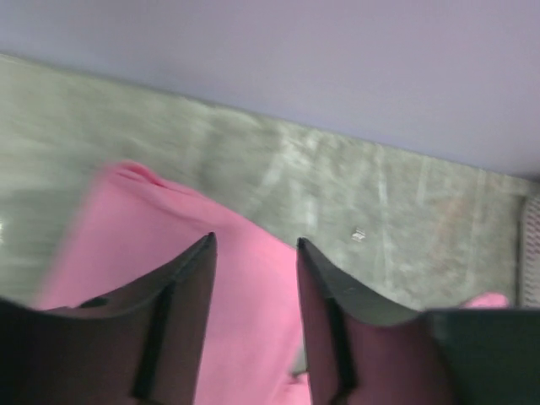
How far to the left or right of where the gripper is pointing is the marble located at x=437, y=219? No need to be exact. right 8 inches
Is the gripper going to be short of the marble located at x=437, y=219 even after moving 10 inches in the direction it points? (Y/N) N
